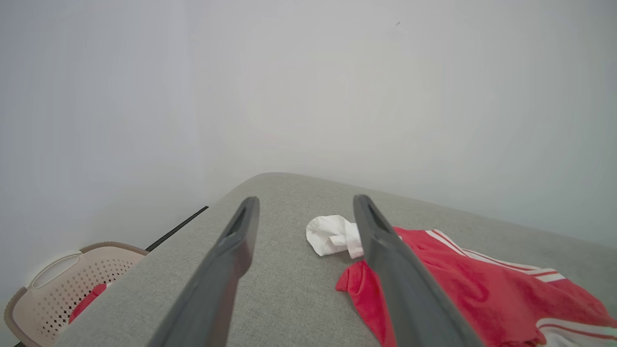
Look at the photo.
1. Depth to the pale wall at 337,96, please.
About 54.2 cm
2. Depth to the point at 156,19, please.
About 54.6 cm
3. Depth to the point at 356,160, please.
About 57.5 cm
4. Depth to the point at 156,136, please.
About 62.3 cm
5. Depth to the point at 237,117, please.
About 65.2 cm
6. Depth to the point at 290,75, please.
About 55.9 cm
